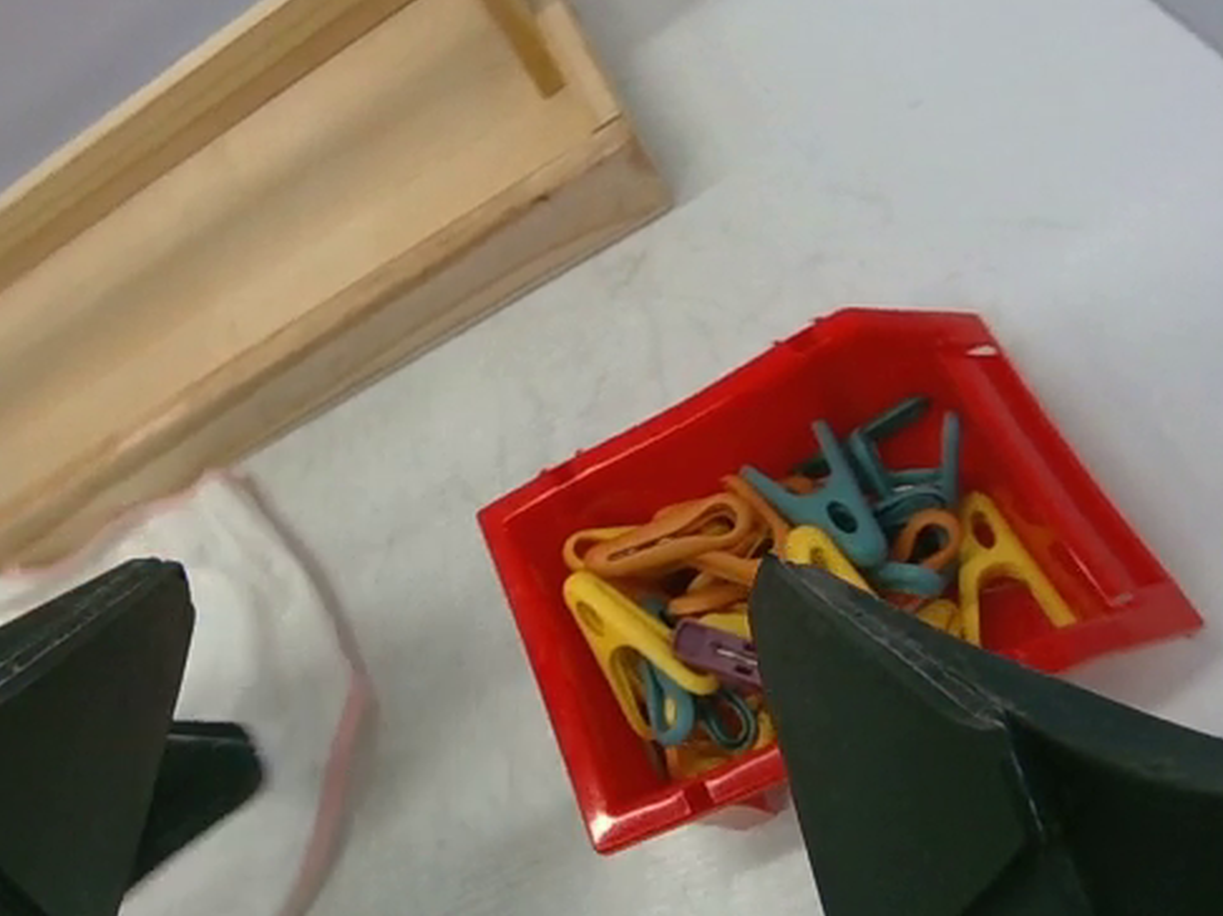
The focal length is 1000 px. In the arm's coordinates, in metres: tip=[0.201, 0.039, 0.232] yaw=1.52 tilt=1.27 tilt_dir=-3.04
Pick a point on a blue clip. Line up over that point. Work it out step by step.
Blue clip: at (836, 509)
Where the gripper would land: (729, 700)
Gap right in the picture ≈ 0.037 m
Gap up in the picture ≈ 0.058 m
Picture right, in the arm's axes = (cos(yaw), sin(yaw)) = (cos(1.52), sin(1.52)) = (0.051, 0.999)
Picture up, in the arm's axes = (-sin(yaw), cos(yaw)) = (-0.999, 0.051)
Move = gap right · picture right + gap up · picture up = 0.037 · (0.051, 0.999) + 0.058 · (-0.999, 0.051) = (-0.056, 0.040) m
Goal = tip + move = (0.201, 0.039) + (-0.056, 0.040) = (0.145, 0.079) m
Length of the move = √((-0.056)² + 0.040²) = 0.069 m
Lined up to begin with (within 0.02 m)? 0.069 ≥ 0.02, so no
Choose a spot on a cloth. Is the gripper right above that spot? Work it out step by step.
Cloth: at (270, 668)
Where the gripper would land: (729, 700)
Gap right in the picture ≈ -0.220 m
Gap up in the picture ≈ 0.033 m
Picture right, in the arm's axes = (cos(yaw), sin(yaw)) = (cos(1.52), sin(1.52)) = (0.051, 0.999)
Picture up, in the arm's axes = (-sin(yaw), cos(yaw)) = (-0.999, 0.051)
Move = gap right · picture right + gap up · picture up = -0.220 · (0.051, 0.999) + 0.033 · (-0.999, 0.051) = (-0.044, -0.218) m
Goal = tip + move = (0.201, 0.039) + (-0.044, -0.218) = (0.157, -0.179) m
Length of the move = √((-0.044)² + (-0.218)²) = 0.222 m
Lined up (within 0.02 m)? 0.222 ≥ 0.02, so no
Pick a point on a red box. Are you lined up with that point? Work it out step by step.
Red box: at (854, 361)
Where the gripper would land: (729, 700)
Gap right in the picture ≈ 0.050 m
Gap up in the picture ≈ 0.103 m
Picture right, in the arm's axes = (cos(yaw), sin(yaw)) = (cos(1.52), sin(1.52)) = (0.051, 0.999)
Picture up, in the arm's axes = (-sin(yaw), cos(yaw)) = (-0.999, 0.051)
Move = gap right · picture right + gap up · picture up = 0.050 · (0.051, 0.999) + 0.103 · (-0.999, 0.051) = (-0.100, 0.055) m
Goal = tip + move = (0.201, 0.039) + (-0.100, 0.055) = (0.101, 0.094) m
Length of the move = √((-0.100)² + 0.055²) = 0.114 m
Lined up (within 0.02 m)? 0.114 ≥ 0.02, so no
